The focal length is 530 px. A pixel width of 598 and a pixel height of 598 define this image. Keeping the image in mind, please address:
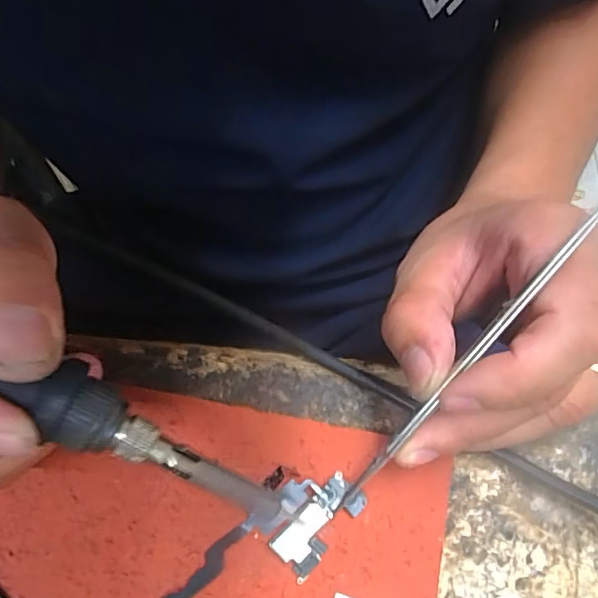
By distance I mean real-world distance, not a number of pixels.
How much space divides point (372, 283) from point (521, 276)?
0.686 feet

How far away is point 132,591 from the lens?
17.2 cm

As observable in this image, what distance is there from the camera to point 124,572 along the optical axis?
175 millimetres

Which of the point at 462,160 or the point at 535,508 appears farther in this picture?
the point at 462,160

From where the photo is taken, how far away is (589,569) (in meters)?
0.167

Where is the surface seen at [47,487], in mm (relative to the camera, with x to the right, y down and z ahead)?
(-90, 68, 193)

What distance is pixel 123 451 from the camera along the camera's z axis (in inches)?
5.62

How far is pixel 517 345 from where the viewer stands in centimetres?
14.8

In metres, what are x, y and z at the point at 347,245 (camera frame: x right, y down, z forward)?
(0.033, -0.034, 0.350)

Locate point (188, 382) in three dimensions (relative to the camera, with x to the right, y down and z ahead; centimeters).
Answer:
(-4.5, 3.5, 21.8)

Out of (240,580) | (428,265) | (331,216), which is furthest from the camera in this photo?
(331,216)

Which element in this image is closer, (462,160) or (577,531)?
(577,531)

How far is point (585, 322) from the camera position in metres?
0.141

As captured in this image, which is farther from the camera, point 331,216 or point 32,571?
point 331,216

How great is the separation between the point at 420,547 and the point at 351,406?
58 millimetres

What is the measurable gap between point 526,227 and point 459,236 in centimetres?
3.3

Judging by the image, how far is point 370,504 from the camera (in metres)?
0.180

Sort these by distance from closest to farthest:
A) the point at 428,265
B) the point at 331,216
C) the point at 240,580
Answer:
the point at 240,580, the point at 428,265, the point at 331,216

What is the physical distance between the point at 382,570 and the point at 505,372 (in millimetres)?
80

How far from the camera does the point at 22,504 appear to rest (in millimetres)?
190

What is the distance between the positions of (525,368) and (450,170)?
0.246 metres

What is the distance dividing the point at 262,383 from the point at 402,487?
0.226ft

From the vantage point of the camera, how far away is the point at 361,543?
174 millimetres
